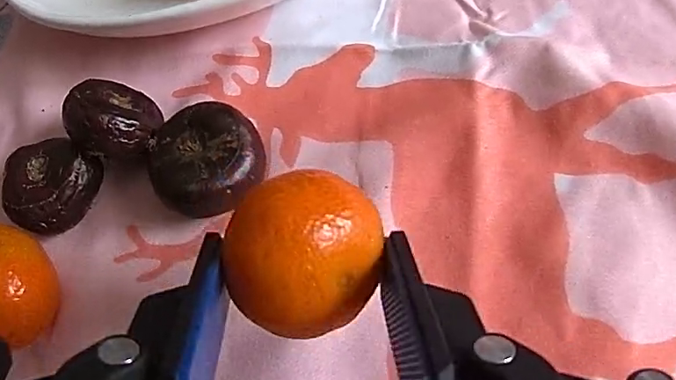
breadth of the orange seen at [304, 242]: 1.3 inches
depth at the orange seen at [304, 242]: 4.2 inches
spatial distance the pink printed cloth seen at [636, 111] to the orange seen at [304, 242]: 5.1 inches
